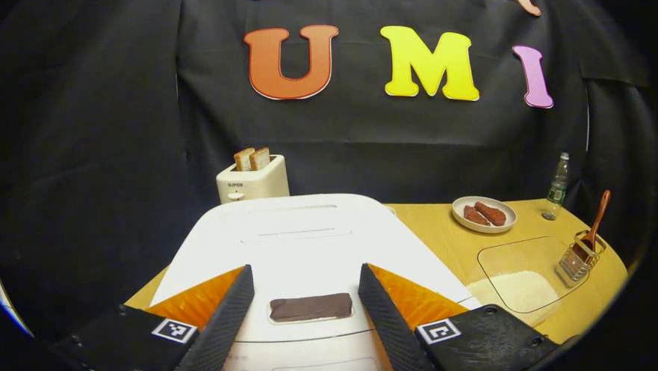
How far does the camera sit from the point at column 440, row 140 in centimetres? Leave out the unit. 67.3
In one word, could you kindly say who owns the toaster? Unknown
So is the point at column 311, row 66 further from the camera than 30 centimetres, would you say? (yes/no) yes
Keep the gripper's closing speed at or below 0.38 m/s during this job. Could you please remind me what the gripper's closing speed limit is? 0.38 m/s
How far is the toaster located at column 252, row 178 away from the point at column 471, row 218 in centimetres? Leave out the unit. 51.5
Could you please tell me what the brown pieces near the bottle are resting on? The brown pieces are on a round, light-coloured plate.
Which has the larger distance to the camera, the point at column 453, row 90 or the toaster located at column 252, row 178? point at column 453, row 90
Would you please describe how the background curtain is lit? Dark, with little detail
